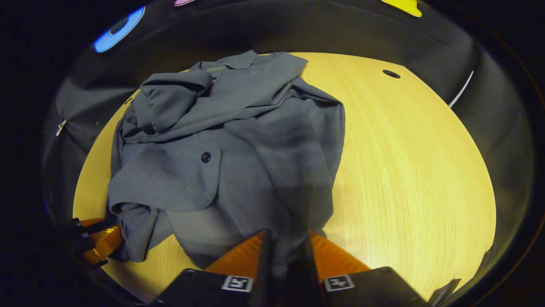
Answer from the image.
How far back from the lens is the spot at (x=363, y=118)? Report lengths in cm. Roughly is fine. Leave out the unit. 23
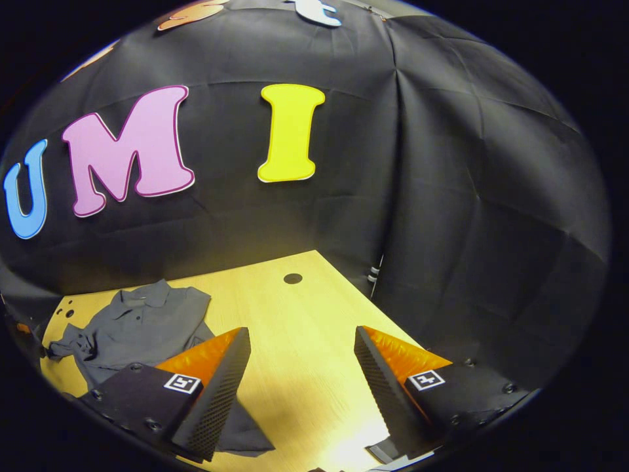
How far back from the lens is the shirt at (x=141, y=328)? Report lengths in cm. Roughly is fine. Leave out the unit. 36
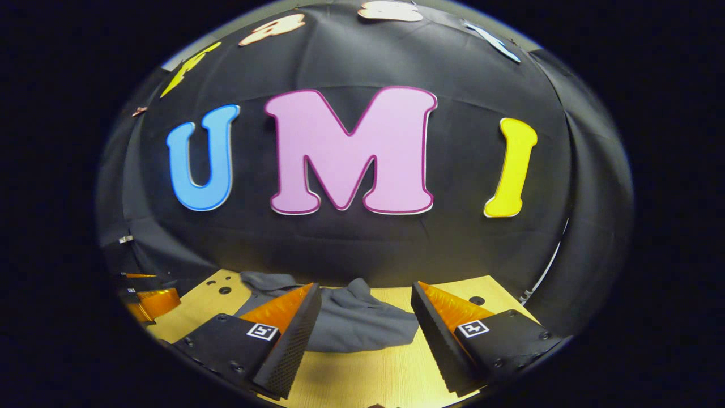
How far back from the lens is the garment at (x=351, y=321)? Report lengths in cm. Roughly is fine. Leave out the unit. 41
